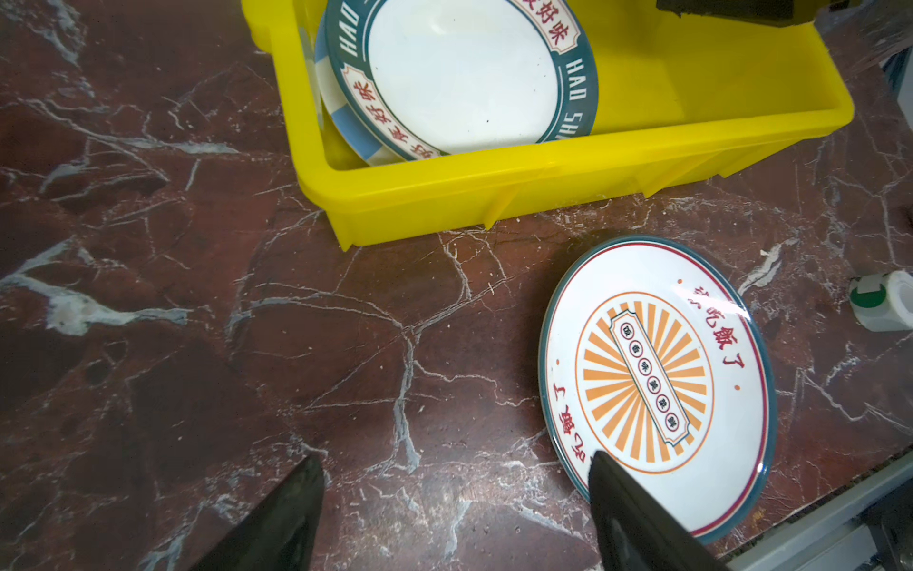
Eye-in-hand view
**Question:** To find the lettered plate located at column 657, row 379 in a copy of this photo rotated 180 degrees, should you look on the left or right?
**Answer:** left

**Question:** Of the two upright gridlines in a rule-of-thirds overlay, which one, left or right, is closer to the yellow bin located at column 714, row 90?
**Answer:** right

